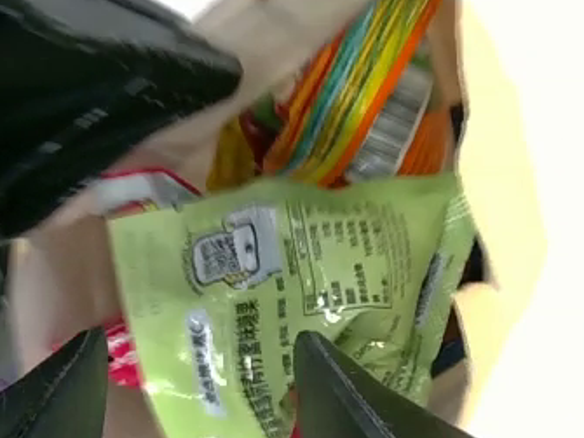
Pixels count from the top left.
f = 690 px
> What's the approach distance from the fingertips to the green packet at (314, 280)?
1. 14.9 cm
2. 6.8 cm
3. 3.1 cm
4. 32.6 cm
3
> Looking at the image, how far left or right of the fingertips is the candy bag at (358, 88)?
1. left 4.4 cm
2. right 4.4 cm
2
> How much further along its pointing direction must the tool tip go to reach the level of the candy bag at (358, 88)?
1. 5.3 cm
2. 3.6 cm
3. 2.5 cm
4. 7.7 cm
4
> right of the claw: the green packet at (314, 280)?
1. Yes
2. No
1
